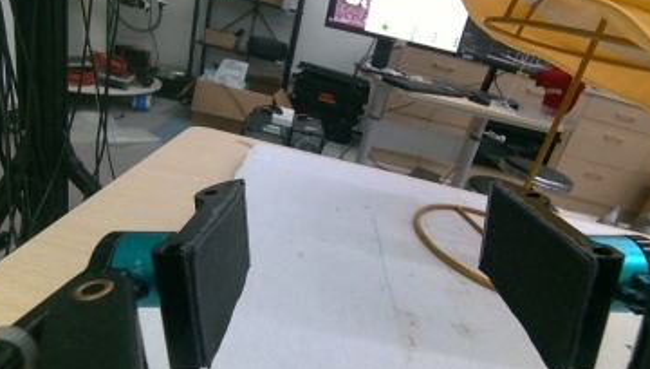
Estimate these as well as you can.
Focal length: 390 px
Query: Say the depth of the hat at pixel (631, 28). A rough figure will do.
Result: About 0.2 meters.
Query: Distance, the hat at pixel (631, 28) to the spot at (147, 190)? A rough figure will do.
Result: About 0.4 meters.
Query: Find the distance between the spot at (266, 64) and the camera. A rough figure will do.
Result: About 3.1 meters.
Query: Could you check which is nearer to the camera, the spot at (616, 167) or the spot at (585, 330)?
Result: The spot at (585, 330).
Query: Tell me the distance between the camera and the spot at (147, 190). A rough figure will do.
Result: About 0.3 meters.
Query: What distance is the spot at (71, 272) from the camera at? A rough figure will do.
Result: About 0.2 meters.
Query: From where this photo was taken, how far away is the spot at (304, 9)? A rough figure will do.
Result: About 3.1 meters.
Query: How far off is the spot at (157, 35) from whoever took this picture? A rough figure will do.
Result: About 3.0 meters.
